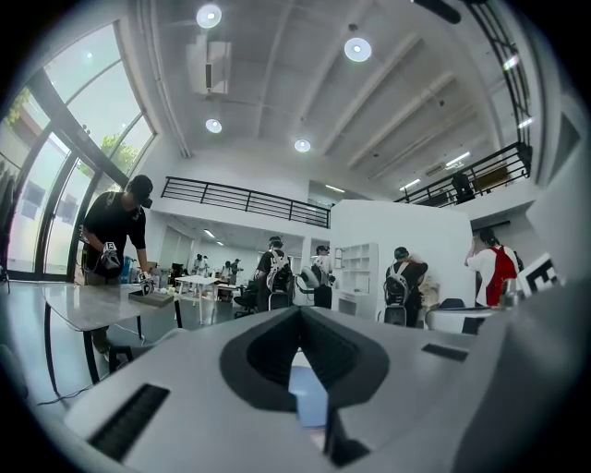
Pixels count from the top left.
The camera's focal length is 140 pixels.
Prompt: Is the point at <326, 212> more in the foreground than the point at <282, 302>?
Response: nope

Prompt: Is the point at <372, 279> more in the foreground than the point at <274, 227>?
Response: yep

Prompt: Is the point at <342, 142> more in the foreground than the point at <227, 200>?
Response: nope

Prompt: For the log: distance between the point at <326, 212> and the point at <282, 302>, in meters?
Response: 4.31m

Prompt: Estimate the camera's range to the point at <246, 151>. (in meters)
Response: 4.68m

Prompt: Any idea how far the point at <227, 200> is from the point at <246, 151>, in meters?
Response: 2.17m

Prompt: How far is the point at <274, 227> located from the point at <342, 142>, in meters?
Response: 4.41m

